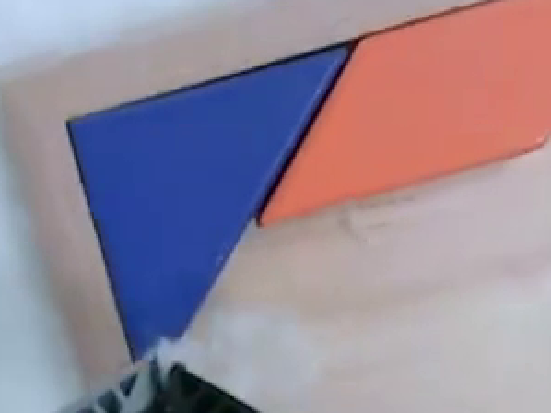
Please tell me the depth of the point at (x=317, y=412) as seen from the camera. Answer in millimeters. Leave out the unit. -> 146
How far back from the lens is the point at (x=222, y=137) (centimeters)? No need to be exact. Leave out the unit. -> 13
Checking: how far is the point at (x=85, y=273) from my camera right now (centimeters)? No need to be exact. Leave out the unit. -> 14
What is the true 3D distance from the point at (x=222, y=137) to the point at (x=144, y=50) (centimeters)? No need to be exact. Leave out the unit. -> 2
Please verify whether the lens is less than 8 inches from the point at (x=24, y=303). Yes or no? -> Yes
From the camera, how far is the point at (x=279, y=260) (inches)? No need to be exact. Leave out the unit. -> 5
